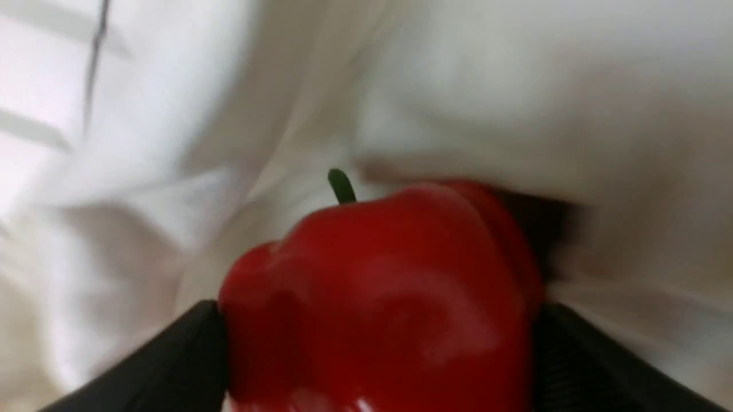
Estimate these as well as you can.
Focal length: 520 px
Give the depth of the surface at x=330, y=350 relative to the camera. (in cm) Around 9.3 cm.
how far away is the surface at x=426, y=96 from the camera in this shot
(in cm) Maybe 15.1 cm.
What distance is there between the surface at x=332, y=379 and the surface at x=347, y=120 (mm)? Straight line: 96 mm.
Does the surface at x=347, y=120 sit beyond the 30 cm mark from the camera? no
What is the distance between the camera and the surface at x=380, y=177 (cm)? 16.5 cm, roughly.
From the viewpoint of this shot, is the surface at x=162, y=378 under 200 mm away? yes
